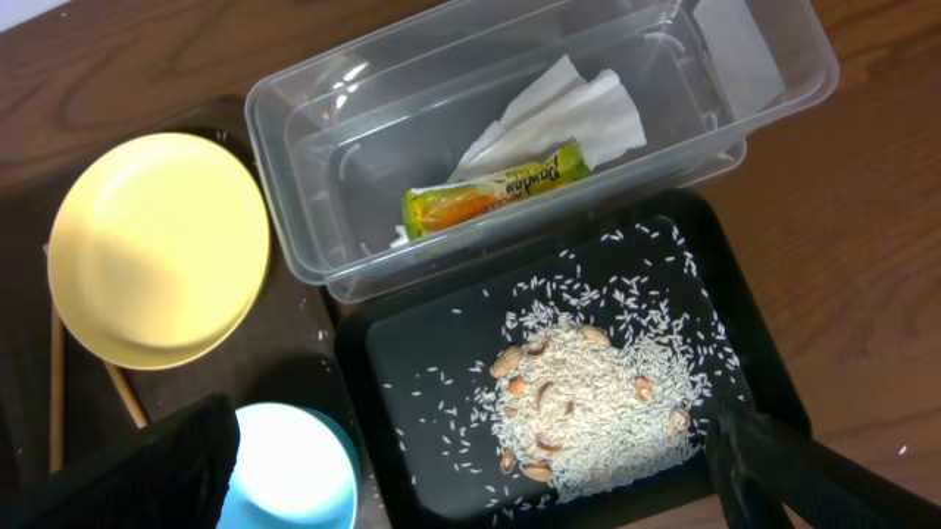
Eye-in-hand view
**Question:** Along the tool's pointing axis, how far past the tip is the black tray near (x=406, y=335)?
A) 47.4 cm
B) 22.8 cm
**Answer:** B

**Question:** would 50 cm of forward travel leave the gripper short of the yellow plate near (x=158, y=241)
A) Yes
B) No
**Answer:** B

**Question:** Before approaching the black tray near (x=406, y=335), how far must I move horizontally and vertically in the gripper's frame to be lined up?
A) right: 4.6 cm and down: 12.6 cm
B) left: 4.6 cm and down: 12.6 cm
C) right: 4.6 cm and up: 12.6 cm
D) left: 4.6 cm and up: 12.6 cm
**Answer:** B

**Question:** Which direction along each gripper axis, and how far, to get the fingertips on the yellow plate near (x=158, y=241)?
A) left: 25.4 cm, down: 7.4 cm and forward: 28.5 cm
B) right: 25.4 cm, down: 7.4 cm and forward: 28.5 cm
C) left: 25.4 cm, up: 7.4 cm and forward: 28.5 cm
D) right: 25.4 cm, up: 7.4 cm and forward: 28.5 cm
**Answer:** A

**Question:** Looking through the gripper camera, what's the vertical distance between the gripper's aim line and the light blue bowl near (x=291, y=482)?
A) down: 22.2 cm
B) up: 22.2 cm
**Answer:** A

